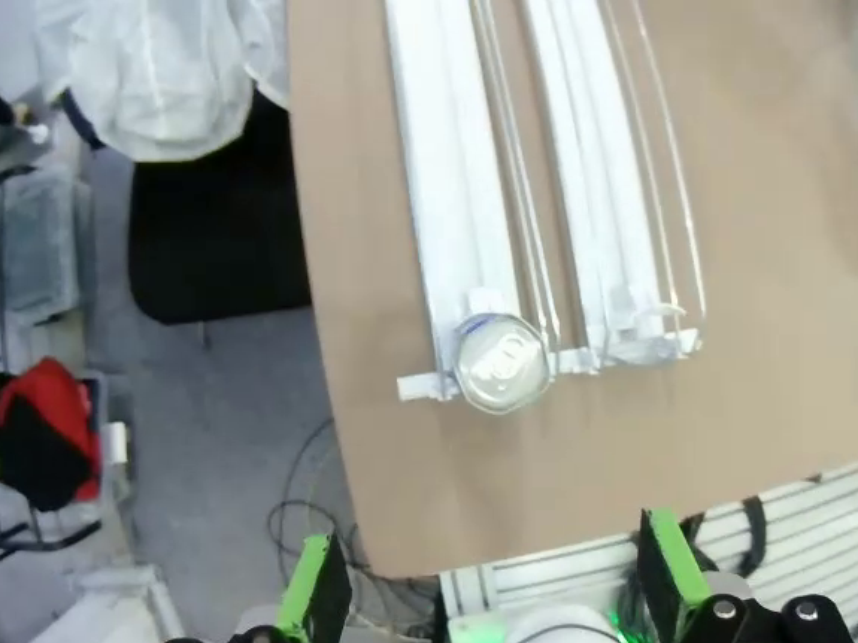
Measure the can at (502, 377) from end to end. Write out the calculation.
Real size ≈ 5.2 cm
Edge pixels: (502, 314), (502, 413)
Size in the image = 413 - 314 = 99 px
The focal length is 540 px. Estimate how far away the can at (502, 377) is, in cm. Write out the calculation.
Distance = focal length * real size / size in the image = 540 * 5.2 / 99 = 28.4 cm
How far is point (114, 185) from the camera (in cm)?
121.3
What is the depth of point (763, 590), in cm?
61.7
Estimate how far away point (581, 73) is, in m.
0.40
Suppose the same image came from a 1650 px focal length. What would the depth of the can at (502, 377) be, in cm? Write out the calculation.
Distance = focal length * real size / size in the image = 1650 * 5.2 / 99 = 86.7 cm
